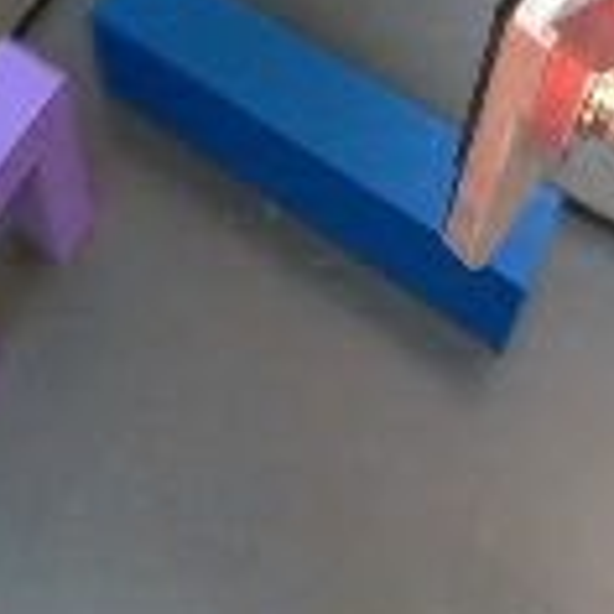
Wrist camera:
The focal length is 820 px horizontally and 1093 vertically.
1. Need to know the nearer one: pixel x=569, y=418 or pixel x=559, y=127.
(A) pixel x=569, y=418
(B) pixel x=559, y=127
B
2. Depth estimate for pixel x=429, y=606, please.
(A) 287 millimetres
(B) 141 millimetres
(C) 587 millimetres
A
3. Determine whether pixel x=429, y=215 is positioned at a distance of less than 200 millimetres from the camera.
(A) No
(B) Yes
A
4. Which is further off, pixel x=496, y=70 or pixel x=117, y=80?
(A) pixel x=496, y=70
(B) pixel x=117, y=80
B
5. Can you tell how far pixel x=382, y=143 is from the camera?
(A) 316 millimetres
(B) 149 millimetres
A
